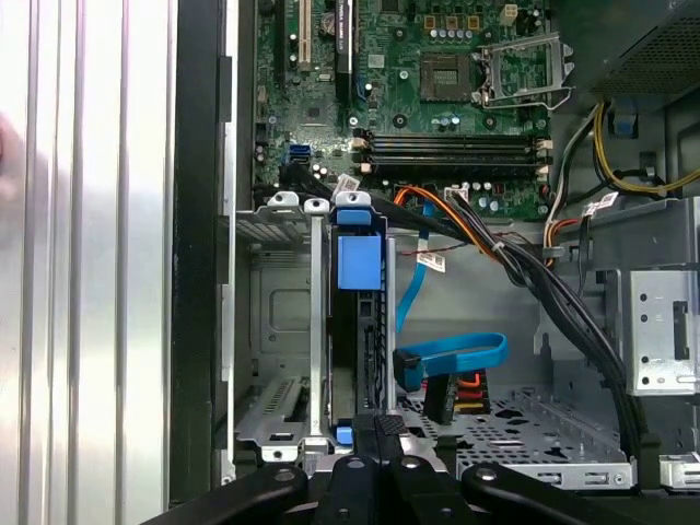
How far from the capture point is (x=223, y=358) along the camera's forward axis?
199 mm

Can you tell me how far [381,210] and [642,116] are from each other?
0.267 metres

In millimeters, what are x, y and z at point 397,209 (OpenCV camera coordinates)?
(33, -40, 288)

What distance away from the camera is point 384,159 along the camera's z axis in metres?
0.342

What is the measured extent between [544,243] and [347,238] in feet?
0.726

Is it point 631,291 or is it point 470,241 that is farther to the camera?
point 470,241

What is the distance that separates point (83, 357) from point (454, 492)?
1.190ft

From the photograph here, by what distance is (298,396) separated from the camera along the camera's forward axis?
29.9 cm

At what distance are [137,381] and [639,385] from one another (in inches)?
14.04

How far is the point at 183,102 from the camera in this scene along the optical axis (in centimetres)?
19.7

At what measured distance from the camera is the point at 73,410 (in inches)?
14.20

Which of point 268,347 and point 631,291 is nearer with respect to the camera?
point 631,291

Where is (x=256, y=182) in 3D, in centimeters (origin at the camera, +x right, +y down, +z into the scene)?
(-7.3, -6.9, 34.3)

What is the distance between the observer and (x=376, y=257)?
0.213 m

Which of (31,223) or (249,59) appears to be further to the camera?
(31,223)

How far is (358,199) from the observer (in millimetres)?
212

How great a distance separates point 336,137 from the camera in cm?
35.6

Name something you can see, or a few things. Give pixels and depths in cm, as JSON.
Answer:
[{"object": "disk", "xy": [360, 268], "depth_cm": 21.2}, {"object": "grey metal drive cage", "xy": [275, 420], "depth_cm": 24.2}]
